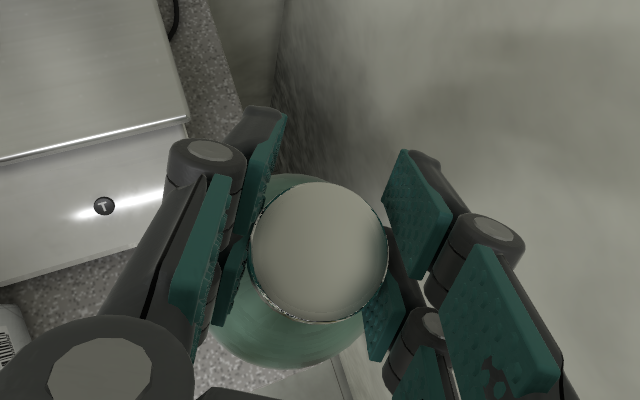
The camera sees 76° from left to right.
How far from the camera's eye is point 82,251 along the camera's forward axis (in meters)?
0.394

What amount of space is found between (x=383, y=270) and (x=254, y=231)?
3.9 centimetres

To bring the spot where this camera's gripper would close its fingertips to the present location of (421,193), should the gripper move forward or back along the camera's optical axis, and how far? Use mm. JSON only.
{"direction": "back", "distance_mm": 20}

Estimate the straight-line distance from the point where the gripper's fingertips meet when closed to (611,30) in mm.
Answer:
202

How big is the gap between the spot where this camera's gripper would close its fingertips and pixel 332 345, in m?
0.064

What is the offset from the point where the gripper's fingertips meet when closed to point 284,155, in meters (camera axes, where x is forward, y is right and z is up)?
(1.072, -0.105, 0.137)

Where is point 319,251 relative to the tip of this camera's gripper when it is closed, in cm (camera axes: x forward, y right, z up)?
(-1.1, -0.1, -0.8)

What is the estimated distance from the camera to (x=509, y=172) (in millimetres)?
324

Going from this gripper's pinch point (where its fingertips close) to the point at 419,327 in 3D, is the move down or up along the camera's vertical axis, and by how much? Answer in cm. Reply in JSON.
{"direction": "down", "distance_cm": 2.5}

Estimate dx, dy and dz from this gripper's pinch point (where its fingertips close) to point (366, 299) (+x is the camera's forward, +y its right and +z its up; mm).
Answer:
(-12, 12, -22)

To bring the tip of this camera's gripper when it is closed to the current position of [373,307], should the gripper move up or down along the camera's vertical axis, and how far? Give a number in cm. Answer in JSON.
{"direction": "down", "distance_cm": 2.5}

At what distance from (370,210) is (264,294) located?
0.039 m

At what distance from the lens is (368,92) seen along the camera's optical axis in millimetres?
529

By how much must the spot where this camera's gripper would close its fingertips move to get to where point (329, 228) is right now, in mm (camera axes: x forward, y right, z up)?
(-9, 2, -1)

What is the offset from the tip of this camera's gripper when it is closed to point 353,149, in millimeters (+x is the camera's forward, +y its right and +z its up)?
(512, 51, 85)

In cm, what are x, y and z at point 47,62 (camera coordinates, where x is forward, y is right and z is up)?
(36.6, -24.2, 12.2)

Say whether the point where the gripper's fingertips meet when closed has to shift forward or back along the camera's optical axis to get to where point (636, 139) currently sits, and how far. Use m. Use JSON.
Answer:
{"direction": "forward", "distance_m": 0.093}

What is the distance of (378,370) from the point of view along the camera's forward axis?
88.4 centimetres

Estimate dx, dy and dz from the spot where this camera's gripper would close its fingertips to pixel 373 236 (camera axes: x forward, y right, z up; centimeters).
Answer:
(-0.7, 1.5, -0.4)

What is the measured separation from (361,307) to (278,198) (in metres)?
0.039
